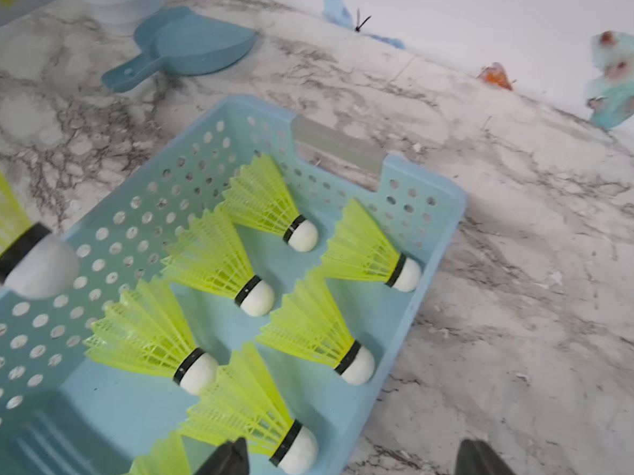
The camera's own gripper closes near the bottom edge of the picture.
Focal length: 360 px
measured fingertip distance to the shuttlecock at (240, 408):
13cm
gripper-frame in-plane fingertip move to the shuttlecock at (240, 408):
left: 6cm, down: 7cm
